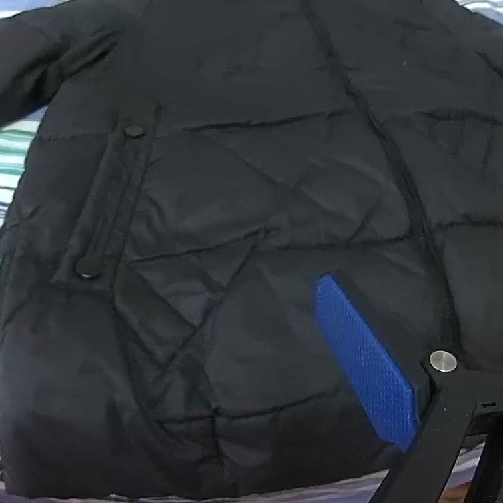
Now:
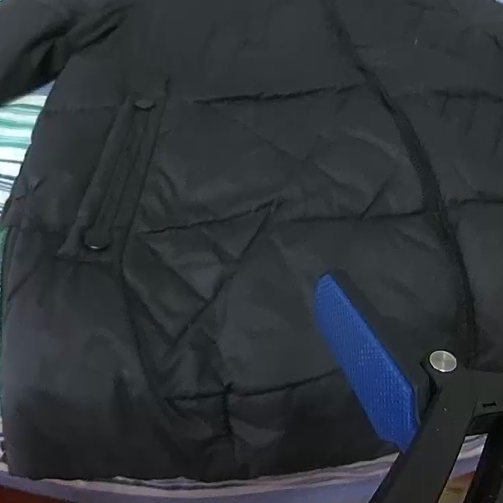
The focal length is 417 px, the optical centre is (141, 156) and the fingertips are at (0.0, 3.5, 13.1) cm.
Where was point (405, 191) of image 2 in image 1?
[391, 216]
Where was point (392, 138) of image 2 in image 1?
[379, 163]
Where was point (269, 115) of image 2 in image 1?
[259, 142]
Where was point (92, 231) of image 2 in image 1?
[84, 260]
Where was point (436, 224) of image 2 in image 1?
[422, 248]
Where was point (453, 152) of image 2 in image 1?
[441, 175]
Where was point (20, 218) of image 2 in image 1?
[14, 246]
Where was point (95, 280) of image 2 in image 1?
[87, 308]
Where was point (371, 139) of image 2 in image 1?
[358, 165]
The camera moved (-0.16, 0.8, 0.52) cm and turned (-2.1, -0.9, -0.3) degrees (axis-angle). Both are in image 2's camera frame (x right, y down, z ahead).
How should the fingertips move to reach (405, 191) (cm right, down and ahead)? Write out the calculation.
Same point in image 1: (391, 216)
Lens distortion: too large to triangulate
Estimated depth ≈ 19.9 cm
Right of the camera ≈ 14.8 cm
Down from the camera ≈ 1.9 cm
Offset = (right, down, depth) − fingertips = (14.8, 1.9, 19.9) − (0.0, 3.5, 13.1) = (14.8, -1.6, 6.8) cm
Is that point where the fingertips would close? no
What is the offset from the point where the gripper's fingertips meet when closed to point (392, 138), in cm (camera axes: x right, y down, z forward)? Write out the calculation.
Same point in image 1: (379, 163)
Lens distortion: too large to triangulate
Estimated depth ≈ 22.6 cm
Right of the camera ≈ 15.6 cm
Down from the camera ≈ -1.2 cm
Offset = (right, down, depth) − fingertips = (15.6, -1.2, 22.6) − (0.0, 3.5, 13.1) = (15.6, -4.7, 9.5) cm
Is that point where the fingertips would close? no
